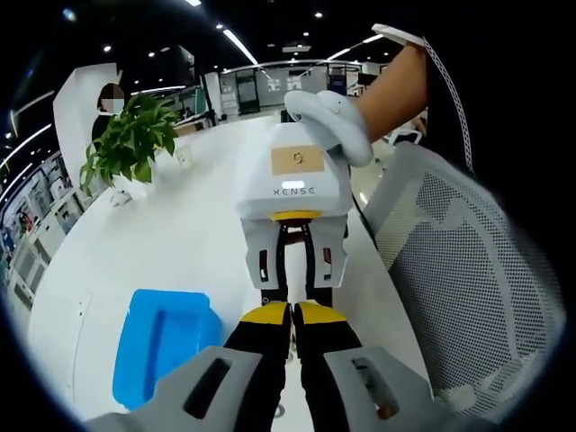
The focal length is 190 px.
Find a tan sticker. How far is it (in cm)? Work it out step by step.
Position in the image: (294, 159)
Edges: (271, 161), (323, 157)
Apparent size = √((323 - 271)² + (161 - 157)²) = 52 px
Real size ≈ 2.6 cm
Depth = focal length · real size / apparent size = 190 · 2.6 / 52 = 9.5 cm
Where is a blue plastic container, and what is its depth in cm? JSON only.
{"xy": [168, 324], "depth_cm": 18.8}
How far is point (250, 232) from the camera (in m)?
0.153
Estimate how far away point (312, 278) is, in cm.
15.0
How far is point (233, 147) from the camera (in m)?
0.775
